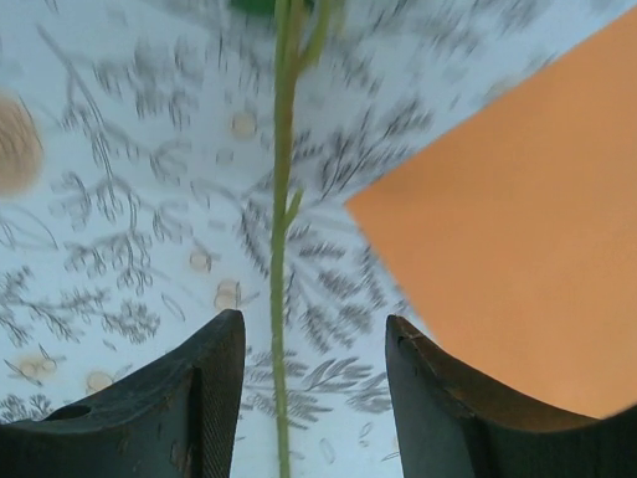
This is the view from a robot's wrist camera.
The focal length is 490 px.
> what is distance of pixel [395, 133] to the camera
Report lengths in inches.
7.3in.
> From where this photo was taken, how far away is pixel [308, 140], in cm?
18.5cm.
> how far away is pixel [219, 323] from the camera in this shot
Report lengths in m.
0.137m.
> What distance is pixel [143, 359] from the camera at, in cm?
20.1cm.
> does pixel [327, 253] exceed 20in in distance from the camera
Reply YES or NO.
NO.
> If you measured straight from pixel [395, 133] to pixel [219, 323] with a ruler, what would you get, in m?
0.098m.
